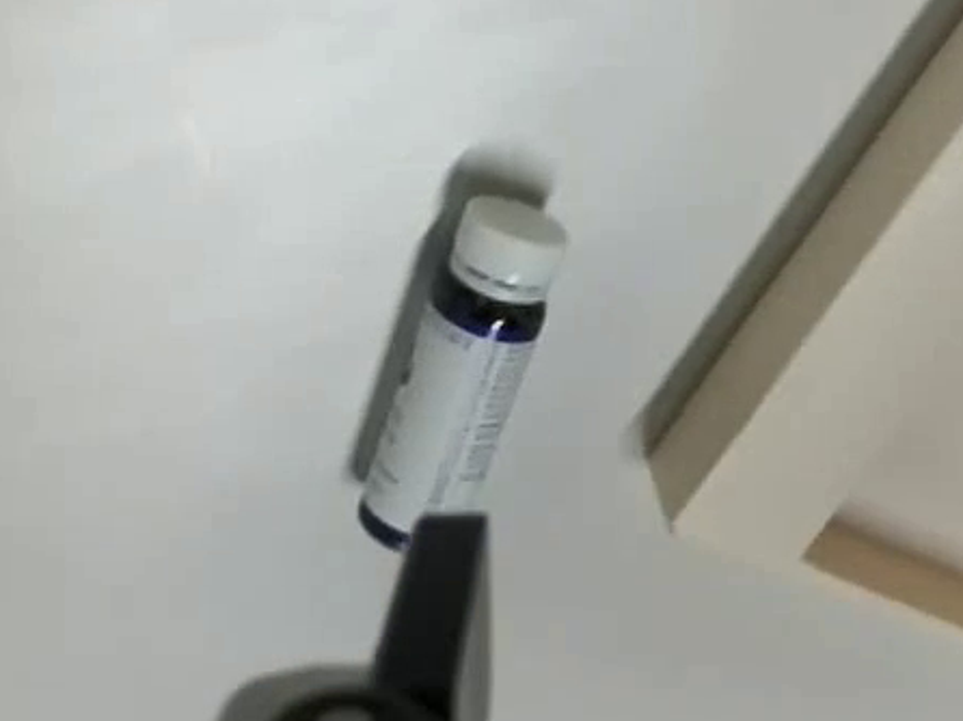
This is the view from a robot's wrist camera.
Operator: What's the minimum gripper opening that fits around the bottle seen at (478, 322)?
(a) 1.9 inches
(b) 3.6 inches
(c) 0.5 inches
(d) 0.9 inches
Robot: d
